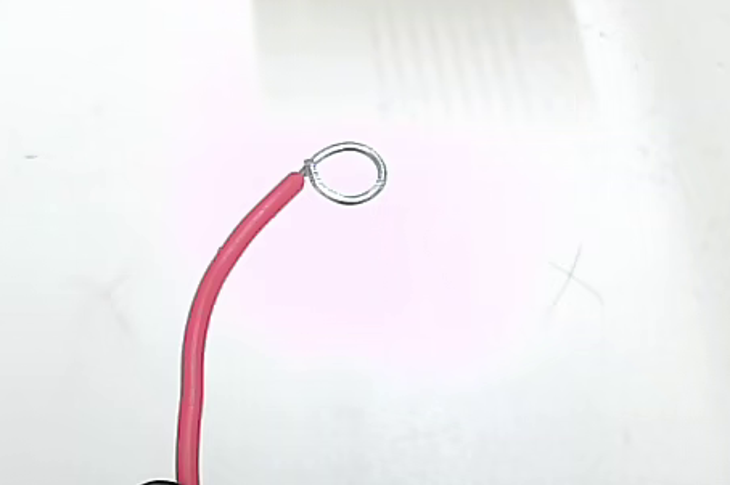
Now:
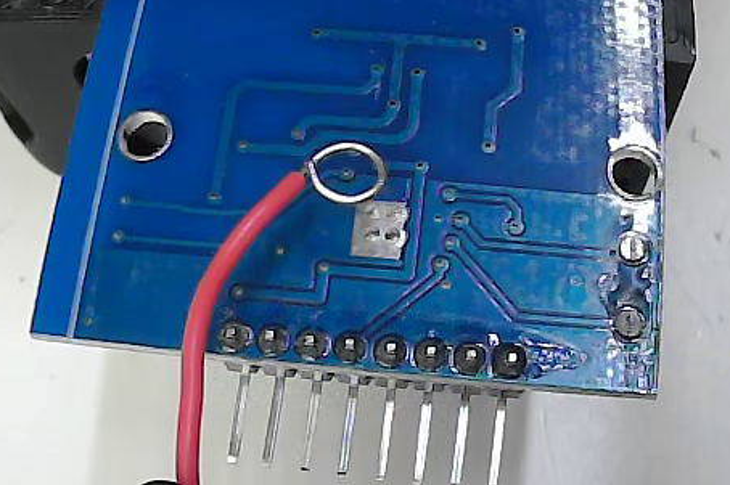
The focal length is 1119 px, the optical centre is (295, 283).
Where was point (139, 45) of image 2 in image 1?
out of view
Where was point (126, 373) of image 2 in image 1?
out of view
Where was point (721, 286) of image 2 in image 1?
out of view
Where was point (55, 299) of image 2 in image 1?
out of view
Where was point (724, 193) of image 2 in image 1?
out of view
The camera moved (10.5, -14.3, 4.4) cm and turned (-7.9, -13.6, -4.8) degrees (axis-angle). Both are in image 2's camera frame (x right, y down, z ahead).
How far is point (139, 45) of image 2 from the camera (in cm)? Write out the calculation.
Same point in image 1: out of view, so can't triangulate
Estimated depth: about 16.8 cm
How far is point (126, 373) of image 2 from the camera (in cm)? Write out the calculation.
Same point in image 1: out of view, so can't triangulate
Estimated depth: about 23.3 cm
